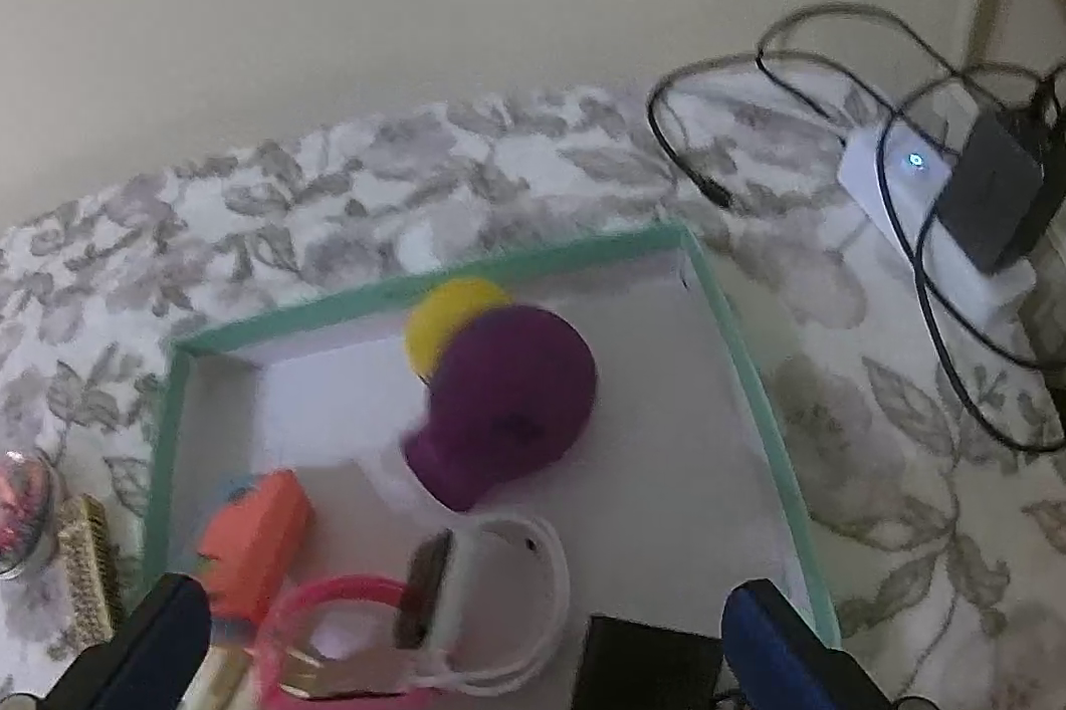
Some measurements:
**Question:** Left or right: in which direction does the white power strip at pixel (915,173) need to move to be horizontally centred, with the camera kept still?
a) right
b) left
**Answer:** b) left

**Question:** Ignoring horizontal offset, is the white power strip down or up from the purple vase in the frame?
a) up
b) down
**Answer:** a) up

**Question:** Which direction, right or left, would a robot push the white power strip to get it to the purple vase?
a) right
b) left
**Answer:** b) left

**Question:** I'm curious, is the purple vase narrower than 4 inches?
a) No
b) Yes
**Answer:** b) Yes

